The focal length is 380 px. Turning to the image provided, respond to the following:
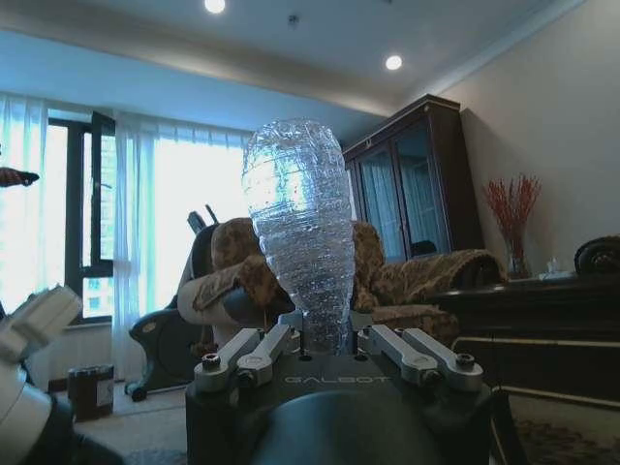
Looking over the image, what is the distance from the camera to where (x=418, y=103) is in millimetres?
3144

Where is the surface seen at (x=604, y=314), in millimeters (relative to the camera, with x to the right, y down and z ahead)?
(467, 123, 586)

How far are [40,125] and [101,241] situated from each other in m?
1.07

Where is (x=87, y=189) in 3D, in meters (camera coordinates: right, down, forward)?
(-1.889, -0.403, 3.280)

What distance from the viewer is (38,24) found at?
7.846 feet

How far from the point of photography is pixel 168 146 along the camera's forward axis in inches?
143.30

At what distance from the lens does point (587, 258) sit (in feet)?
5.50

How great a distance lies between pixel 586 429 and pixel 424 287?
716mm

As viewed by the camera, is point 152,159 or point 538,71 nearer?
point 538,71

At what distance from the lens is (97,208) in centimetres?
328.6

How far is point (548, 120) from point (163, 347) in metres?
3.12

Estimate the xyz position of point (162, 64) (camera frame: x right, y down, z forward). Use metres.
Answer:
(-1.057, -1.270, 2.793)

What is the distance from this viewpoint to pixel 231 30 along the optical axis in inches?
110.01

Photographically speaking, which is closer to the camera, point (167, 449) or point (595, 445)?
point (595, 445)

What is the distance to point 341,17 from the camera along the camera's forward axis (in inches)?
109.56

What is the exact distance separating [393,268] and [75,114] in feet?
9.92

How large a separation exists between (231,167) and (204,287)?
107.11 inches

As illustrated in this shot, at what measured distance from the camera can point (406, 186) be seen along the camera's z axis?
10.995 ft

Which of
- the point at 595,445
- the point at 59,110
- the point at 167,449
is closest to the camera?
the point at 595,445

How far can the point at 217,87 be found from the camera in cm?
318.4

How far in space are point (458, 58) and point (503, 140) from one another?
2.989 feet

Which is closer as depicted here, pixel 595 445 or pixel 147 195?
pixel 595 445

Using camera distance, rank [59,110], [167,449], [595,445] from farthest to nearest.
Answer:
[59,110] > [167,449] > [595,445]
